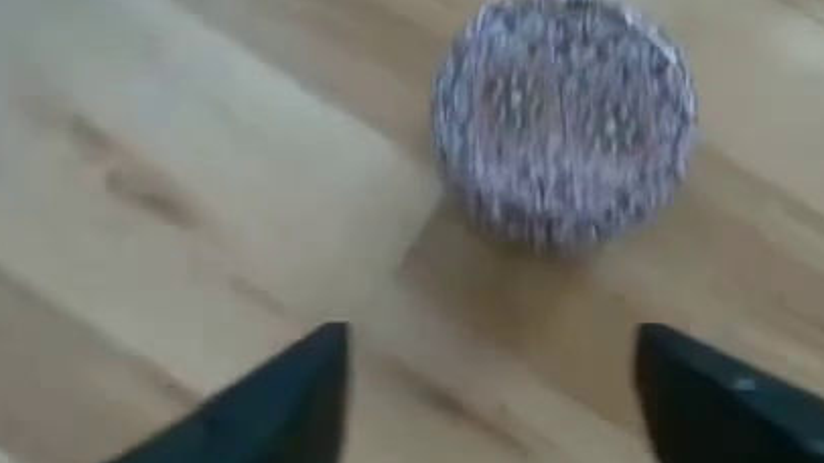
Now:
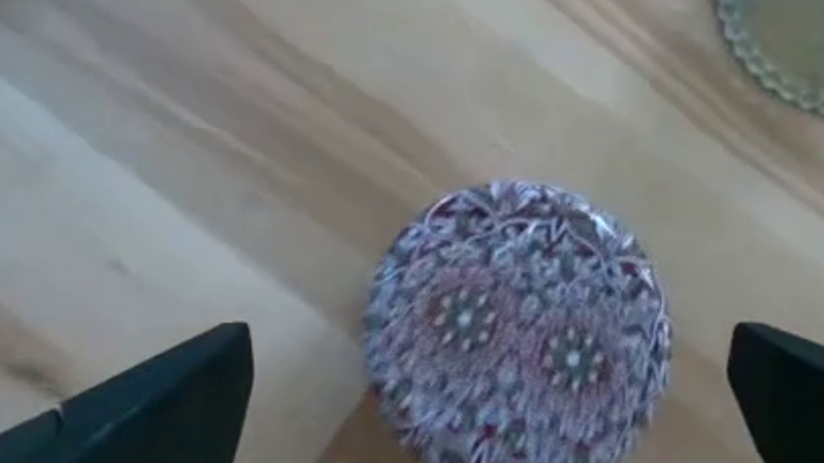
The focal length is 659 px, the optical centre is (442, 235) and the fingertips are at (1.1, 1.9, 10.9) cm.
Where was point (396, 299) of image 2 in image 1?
[457, 83]
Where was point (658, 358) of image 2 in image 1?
[686, 122]
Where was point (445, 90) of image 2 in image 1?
out of view
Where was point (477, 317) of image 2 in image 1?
[527, 96]
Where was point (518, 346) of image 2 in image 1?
[563, 117]
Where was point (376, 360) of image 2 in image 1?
[444, 130]
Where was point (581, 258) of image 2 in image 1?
[613, 43]
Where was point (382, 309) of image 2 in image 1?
[446, 91]
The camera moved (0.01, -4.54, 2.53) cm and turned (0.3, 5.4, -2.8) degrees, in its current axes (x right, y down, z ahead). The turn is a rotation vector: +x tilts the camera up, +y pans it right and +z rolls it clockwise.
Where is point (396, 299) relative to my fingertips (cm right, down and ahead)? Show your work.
Same point in image 1: (457, 83)
Lens distortion: small
With the camera's turn undone = (457, 83) rotated by (-0.3, -5.4, 2.8) degrees = (402, 86)
Parallax in y = 86 - 299 = -213 px
Pixels from centre = 86 - 235 = -149 px
Depth = (focal length · move down - pixels from centre · move ahead) / parallax = (659 · (-4.54) - (-149) · 2.53) / (-213) = (-2991.86 - (-376.97)) / (-213) = -2614.89 / (-213) = 12.3 cm
Right of the camera = (x - centre x) · depth / focal length = (396 - 442) · 12.3 / 659 = -0.9 cm
Down from the camera = (y - centre y) · depth / focal length = (299 - 235) · 12.3 / 659 = 1.2 cm
Offset = (right, down, depth) - fingertips = (-0.9, 1.2, 12.3) - (1.1, 1.9, 10.9) = (-2.0, -0.7, 1.4) cm
Between the fingers? no
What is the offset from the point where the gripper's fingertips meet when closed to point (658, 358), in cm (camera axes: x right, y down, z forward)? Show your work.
Same point in image 1: (686, 122)
Lens distortion: small
With the camera's turn undone = (686, 122) rotated by (-0.3, -5.4, 2.8) degrees = (622, 139)
Parallax in y = 139 - 358 = -219 px
Pixels from centre = 139 - 235 = -96 px
Depth = (focal length · move down - pixels from centre · move ahead) / parallax = (659 · (-4.54) - (-96) · 2.53) / (-219) = (-2991.86 - (-242.88)) / (-219) = -2748.98 / (-219) = 12.6 cm
Right of the camera = (x - centre x) · depth / focal length = (658 - 442) · 12.6 / 659 = 4.1 cm
Down from the camera = (y - centre y) · depth / focal length = (358 - 235) · 12.6 / 659 = 2.4 cm
Offset = (right, down, depth) - fingertips = (4.1, 2.4, 12.6) - (1.1, 1.9, 10.9) = (3.0, 0.5, 1.7) cm
Between the fingers? maybe
